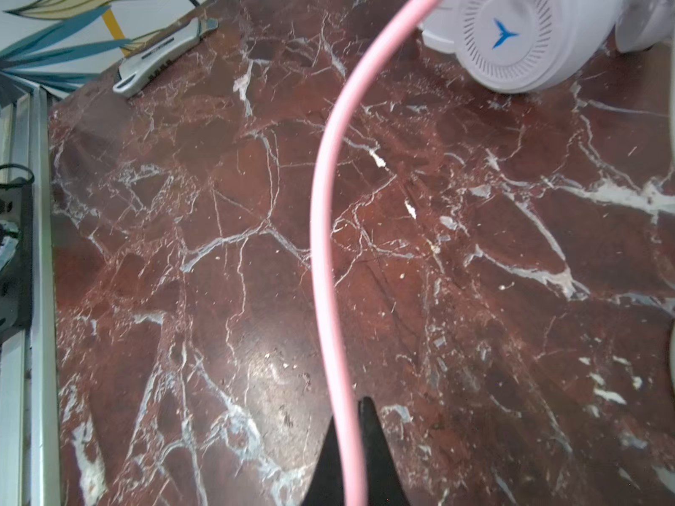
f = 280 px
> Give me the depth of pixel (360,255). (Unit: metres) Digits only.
0.203
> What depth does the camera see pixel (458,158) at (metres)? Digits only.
0.208
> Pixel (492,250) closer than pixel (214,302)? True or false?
True
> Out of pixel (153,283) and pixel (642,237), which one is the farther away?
pixel (153,283)
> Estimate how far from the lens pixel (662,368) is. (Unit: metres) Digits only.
0.132
